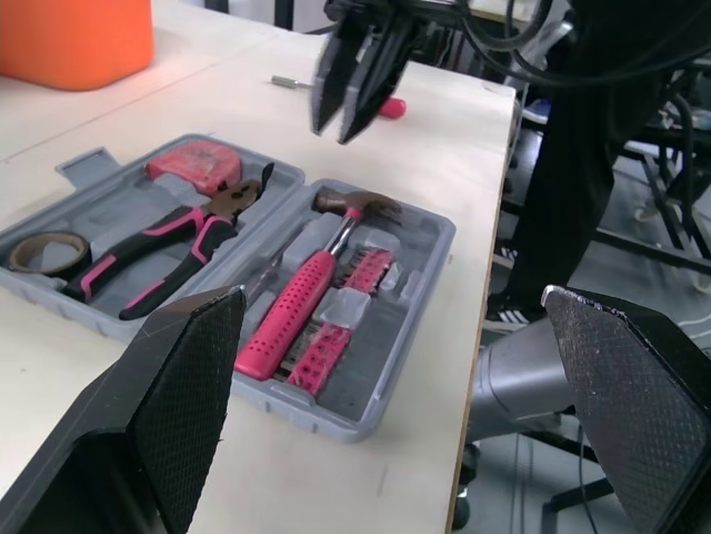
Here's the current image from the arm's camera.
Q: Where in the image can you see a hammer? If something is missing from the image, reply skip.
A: [306, 302]
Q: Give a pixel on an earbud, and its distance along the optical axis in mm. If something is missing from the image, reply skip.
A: skip
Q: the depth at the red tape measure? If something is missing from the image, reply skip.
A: It's roughly 339 millimeters from the lens.
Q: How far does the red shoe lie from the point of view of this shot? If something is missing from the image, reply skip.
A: skip
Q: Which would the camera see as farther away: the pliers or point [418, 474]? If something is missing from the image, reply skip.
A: The pliers, it's more distant.
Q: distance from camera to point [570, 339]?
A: 93 millimeters or so.
